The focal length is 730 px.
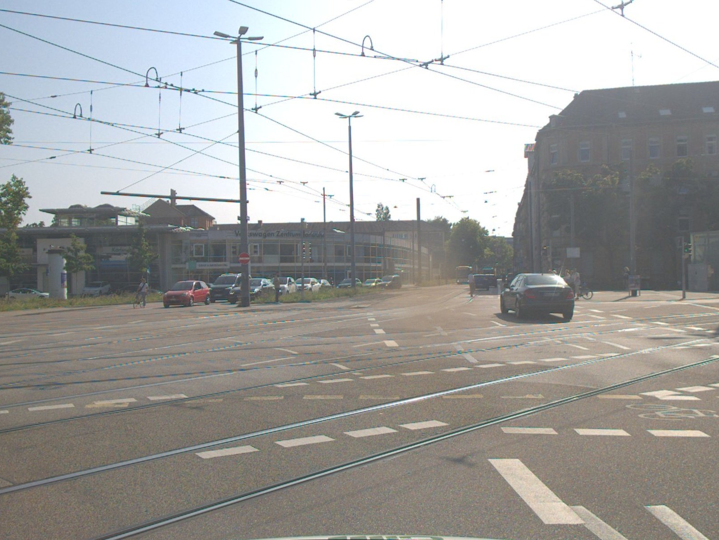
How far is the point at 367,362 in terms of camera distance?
12.6m

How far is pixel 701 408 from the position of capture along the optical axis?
7984 mm

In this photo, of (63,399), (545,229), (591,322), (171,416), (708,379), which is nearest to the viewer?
(171,416)

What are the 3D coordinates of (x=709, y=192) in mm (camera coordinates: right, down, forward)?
(30936, -6478, 64611)

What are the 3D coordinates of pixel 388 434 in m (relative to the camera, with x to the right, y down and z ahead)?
(0.26, 1.47, 6.82)

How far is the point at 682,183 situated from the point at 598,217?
917 centimetres

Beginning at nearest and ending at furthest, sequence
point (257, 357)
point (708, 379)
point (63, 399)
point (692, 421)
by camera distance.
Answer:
point (692, 421) < point (63, 399) < point (708, 379) < point (257, 357)

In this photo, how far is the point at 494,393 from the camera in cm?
899

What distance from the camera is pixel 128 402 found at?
8.80m

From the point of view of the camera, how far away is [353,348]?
15.1 m

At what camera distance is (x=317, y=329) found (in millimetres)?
21052

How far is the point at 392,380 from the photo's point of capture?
33.7ft

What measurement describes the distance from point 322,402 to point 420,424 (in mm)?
1714

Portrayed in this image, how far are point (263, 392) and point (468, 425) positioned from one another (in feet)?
10.7

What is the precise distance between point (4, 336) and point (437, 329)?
12527 mm

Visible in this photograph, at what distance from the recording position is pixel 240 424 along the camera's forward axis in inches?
290

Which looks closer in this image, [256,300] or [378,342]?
[378,342]

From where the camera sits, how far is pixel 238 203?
38.4 metres

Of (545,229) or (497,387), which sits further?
(545,229)

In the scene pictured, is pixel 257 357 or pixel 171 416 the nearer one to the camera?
pixel 171 416

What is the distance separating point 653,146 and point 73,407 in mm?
73345

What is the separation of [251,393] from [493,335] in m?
9.55

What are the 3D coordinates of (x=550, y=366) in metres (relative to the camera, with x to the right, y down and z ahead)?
(3.01, 1.45, 11.51)
